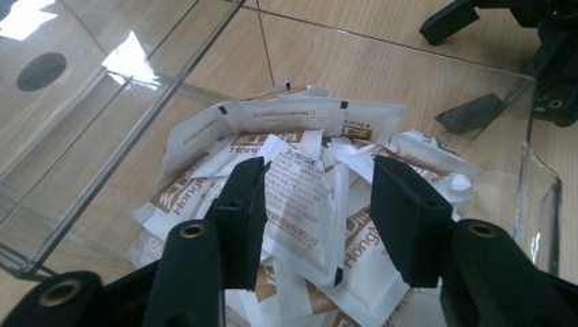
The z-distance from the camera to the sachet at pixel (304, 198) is 12.8cm.
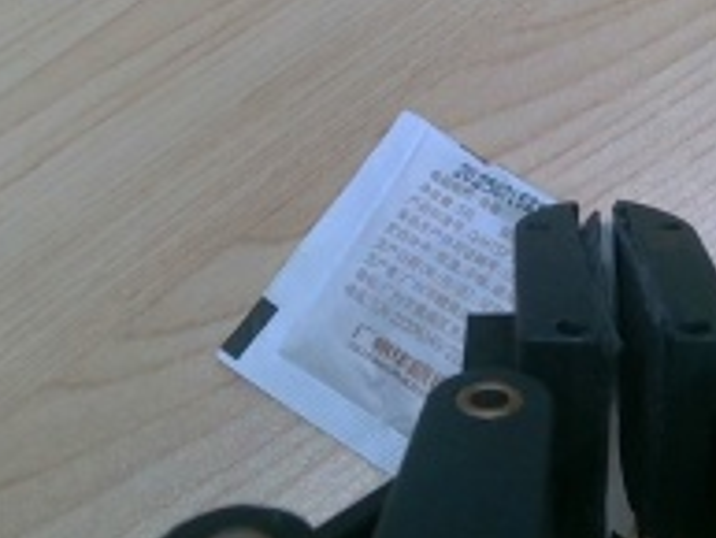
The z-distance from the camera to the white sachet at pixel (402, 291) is 12.9cm.
